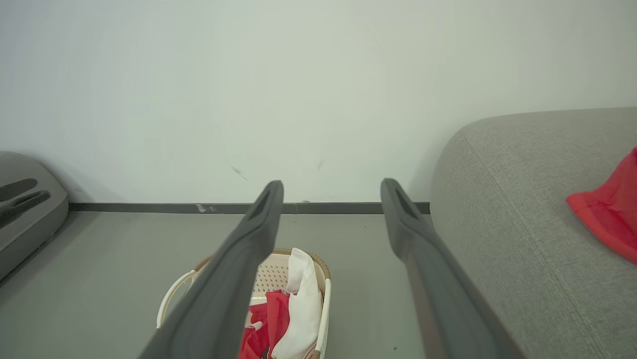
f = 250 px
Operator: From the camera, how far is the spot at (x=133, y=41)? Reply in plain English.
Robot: The camera sees the spot at (x=133, y=41) at a depth of 54.7 centimetres.
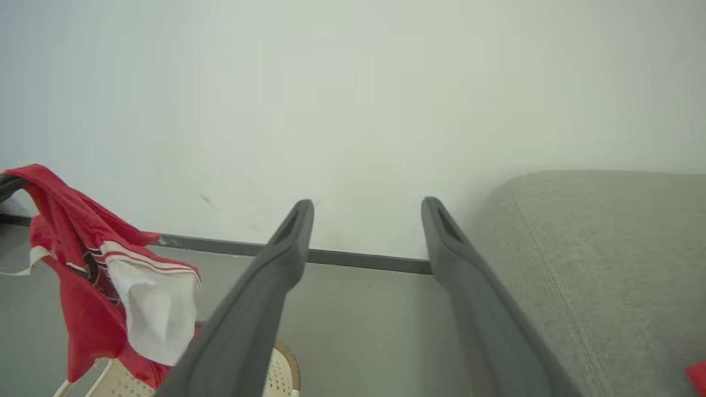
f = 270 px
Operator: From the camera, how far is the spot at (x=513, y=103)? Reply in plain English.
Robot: The camera sees the spot at (x=513, y=103) at a depth of 38.5 centimetres.
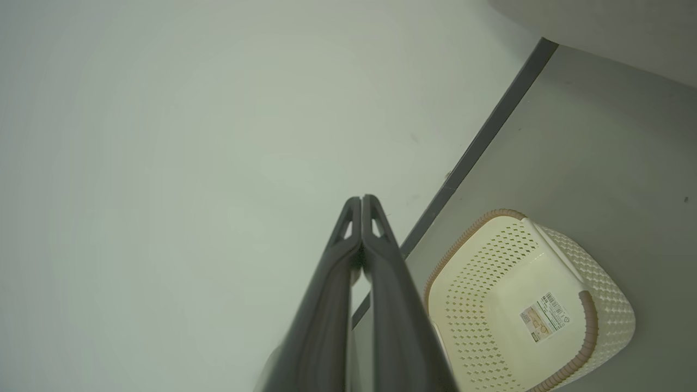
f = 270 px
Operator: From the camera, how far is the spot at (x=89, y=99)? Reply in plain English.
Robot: The camera sees the spot at (x=89, y=99) at a depth of 46.4 centimetres.
